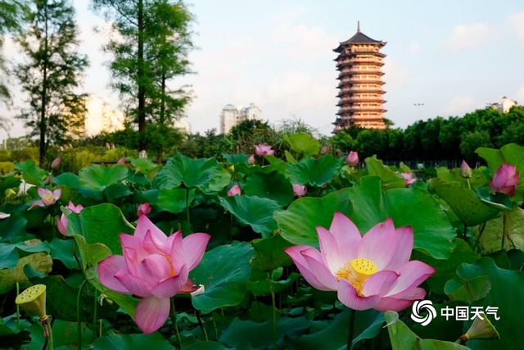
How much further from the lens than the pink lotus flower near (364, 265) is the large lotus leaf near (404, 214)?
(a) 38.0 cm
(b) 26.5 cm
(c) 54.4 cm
(b) 26.5 cm
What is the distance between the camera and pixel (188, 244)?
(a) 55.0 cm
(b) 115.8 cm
(b) 115.8 cm
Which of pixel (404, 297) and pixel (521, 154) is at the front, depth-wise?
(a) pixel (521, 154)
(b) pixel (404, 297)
(b) pixel (404, 297)
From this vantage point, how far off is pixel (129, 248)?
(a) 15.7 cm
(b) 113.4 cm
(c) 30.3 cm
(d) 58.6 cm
(b) 113.4 cm
